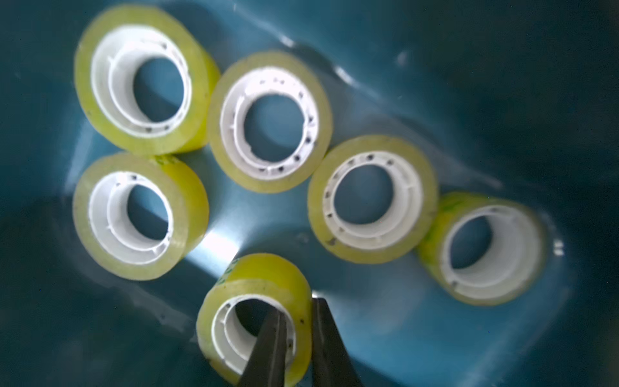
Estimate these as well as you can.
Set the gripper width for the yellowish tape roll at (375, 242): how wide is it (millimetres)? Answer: 47 millimetres.
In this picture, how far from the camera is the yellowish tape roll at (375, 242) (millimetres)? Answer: 86 millimetres.
